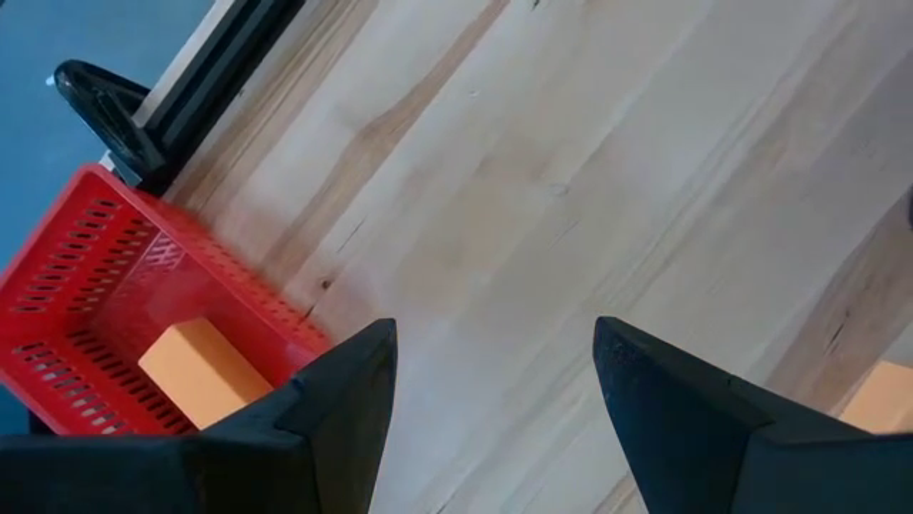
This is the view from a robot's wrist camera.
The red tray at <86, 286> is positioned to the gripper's left.
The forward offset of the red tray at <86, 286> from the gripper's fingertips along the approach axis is 13.9 centimeters.
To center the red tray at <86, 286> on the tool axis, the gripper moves 22.1 centimeters left and 4.5 centimeters down.
